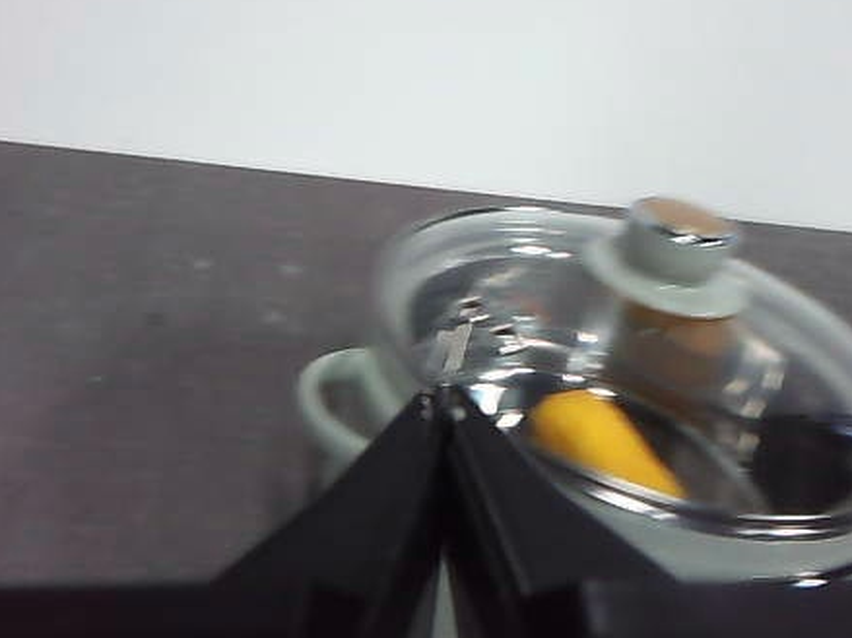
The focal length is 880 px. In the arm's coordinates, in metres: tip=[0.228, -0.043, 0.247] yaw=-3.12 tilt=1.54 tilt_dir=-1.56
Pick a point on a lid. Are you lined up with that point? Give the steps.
Lid: at (662, 351)
Where the gripper would land if lowered vertically: below the image
Gap right in the image ~ 0.127 m
Gap up in the image ~ 0.245 m
Image right, in the arm's axes = (cos(yaw), sin(yaw)) = (cos(-3.12), sin(-3.12)) = (-1.000, -0.022)
Image up, in the arm's axes = (-sin(yaw), cos(yaw)) = (0.022, -1.000)
Move = gap right * image right + gap up * image up = 0.127 * (-1.000, -0.022) + 0.245 * (0.022, -1.000) = (-0.122, -0.248) m
Target = tip + move = (0.228, -0.043) + (-0.122, -0.248) = (0.106, -0.291) m
Length of the move = sqrt((-0.122)**2 + (-0.248)**2) = 0.276 m
Lined up (within 0.02 m)? 0.276 >= 0.02, so no
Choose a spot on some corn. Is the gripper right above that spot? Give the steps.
Corn: at (604, 441)
Where the gripper would land if lowered vertically: below the image
Gap right in the image ~ 0.107 m
Gap up in the image ~ 0.223 m
Image right, in the arm's axes = (cos(yaw), sin(yaw)) = (cos(-3.12), sin(-3.12)) = (-1.000, -0.022)
Image up, in the arm's axes = (-sin(yaw), cos(yaw)) = (0.022, -1.000)
Move = gap right * image right + gap up * image up = 0.107 * (-1.000, -0.022) + 0.223 * (0.022, -1.000) = (-0.102, -0.225) m
Target = tip + move = (0.228, -0.043) + (-0.102, -0.225) = (0.126, -0.268) m
Length of the move = sqrt((-0.102)**2 + (-0.225)**2) = 0.247 m
Lined up (within 0.02 m)? 0.247 >= 0.02, so no
